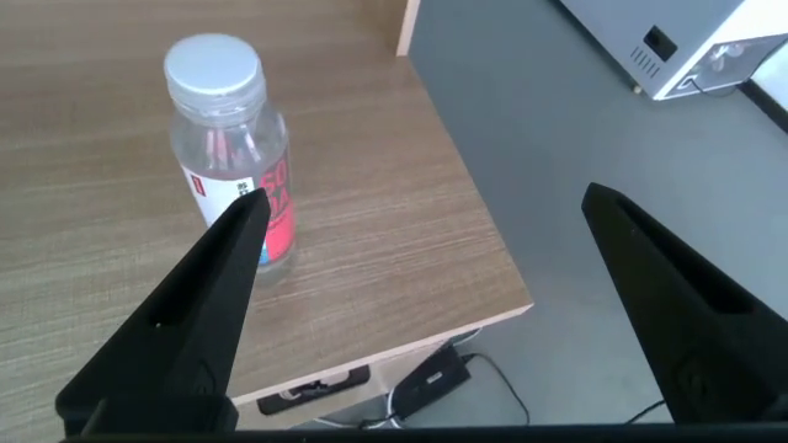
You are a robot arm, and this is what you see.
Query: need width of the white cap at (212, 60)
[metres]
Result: Maybe 0.038 m.
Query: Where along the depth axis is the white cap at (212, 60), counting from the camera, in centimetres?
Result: The camera is 16.8 cm from the white cap at (212, 60).
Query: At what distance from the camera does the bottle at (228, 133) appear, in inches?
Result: 7.1 in.
